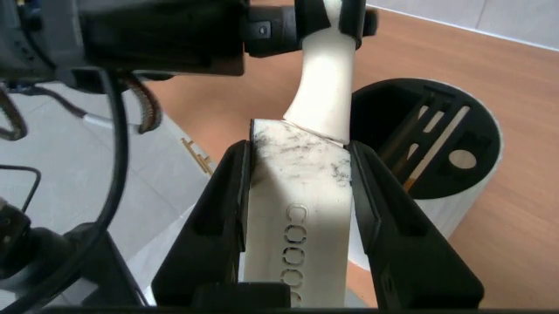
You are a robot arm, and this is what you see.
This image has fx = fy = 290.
Operator: Which is the more distant of the spot at x=530, y=137 and the spot at x=203, y=117?
Robot: the spot at x=203, y=117
